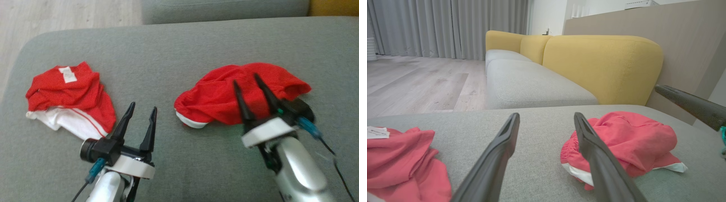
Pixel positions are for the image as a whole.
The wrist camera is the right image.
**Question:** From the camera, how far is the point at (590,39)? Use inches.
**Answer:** Approx. 36.8 in

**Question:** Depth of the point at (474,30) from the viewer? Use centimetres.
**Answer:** Approx. 291.9 cm

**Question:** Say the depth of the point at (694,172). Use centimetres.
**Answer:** Approx. 26.4 cm

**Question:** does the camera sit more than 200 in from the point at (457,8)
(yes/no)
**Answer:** No

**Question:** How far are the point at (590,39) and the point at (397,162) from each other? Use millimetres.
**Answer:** Approx. 1059 mm

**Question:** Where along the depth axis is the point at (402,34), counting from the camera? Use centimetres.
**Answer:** Approx. 246.1 cm

